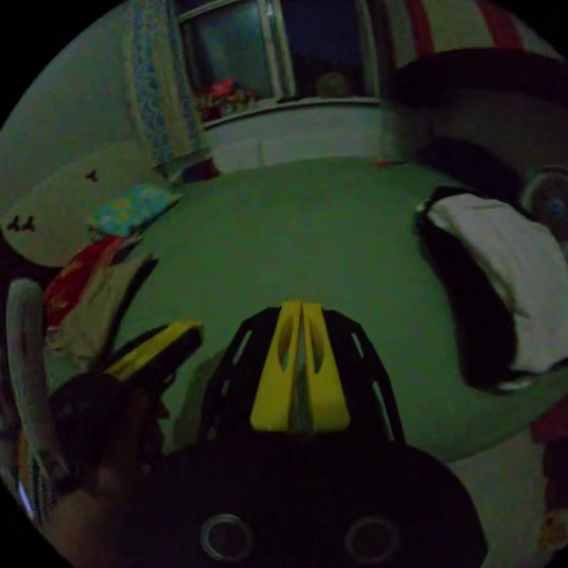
Where along the depth axis is pixel (466, 278), counting from the camera (cm)? Number only.
23.9
what's the gap in depth from pixel (398, 262) to pixel (159, 162)
Answer in cm. Number only.
102.7
what is distance of pixel (317, 254) to the camera
Answer in cm. Number only.
42.3
Camera distance of pixel (412, 235) (cm)? Number only.
42.5
How far from the camera would you say pixel (423, 252) is (cm)? Number only.
36.8
I'd like the distance from the camera to pixel (326, 293). Answer in cm. Number only.
33.4
what's the real distance pixel (466, 278) to pixel (317, 254)
Answer in cm. Number only.
29.1
What's the 3D distance pixel (326, 293) to pixel (159, 162) (cm)? Number only.
187.3
